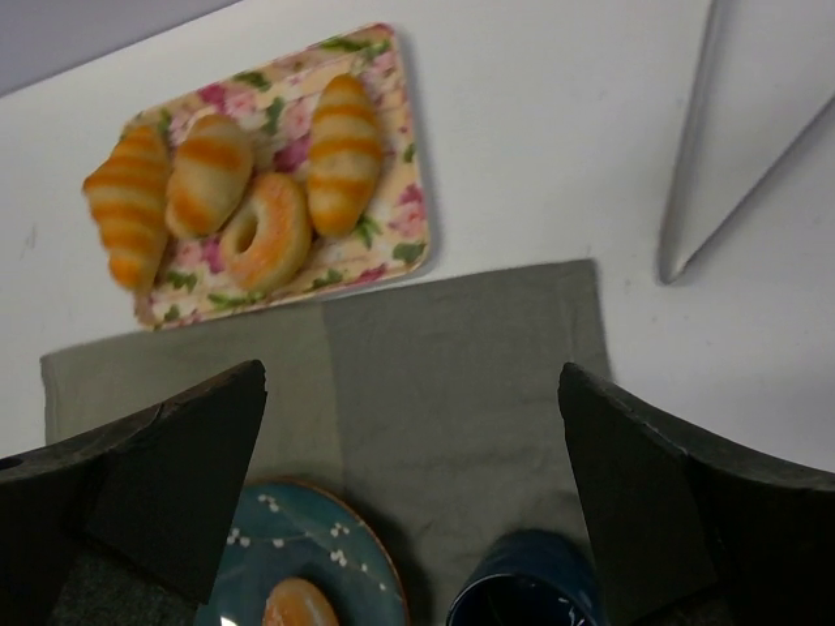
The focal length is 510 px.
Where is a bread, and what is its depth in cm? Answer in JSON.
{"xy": [213, 162], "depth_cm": 38.4}
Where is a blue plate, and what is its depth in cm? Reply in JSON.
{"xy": [291, 531], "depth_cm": 41.4}
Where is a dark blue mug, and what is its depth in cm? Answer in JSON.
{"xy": [535, 579], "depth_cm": 28.5}
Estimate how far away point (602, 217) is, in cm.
36.6
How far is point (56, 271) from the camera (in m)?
0.536
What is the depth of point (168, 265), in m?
0.483
